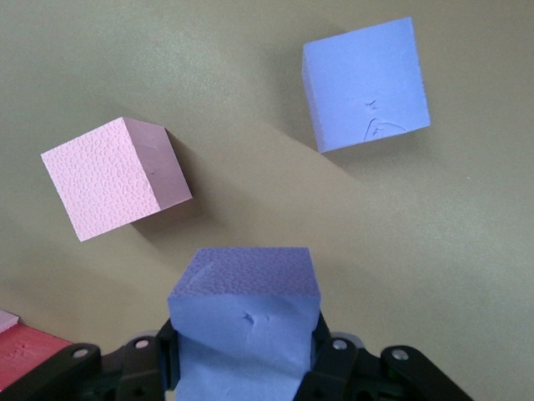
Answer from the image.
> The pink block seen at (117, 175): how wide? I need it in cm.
8 centimeters
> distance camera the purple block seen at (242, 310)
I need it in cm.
13 centimeters
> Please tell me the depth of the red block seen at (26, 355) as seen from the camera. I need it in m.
0.26 meters
